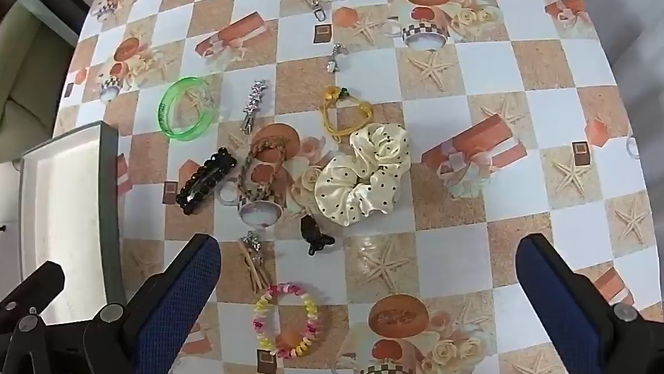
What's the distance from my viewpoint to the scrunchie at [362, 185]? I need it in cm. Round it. roughly 29 centimeters
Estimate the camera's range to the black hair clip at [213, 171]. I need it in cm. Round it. roughly 34 centimeters
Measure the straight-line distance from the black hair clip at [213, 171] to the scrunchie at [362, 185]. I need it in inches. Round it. roughly 6 inches
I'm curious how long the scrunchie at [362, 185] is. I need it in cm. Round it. roughly 10 centimeters
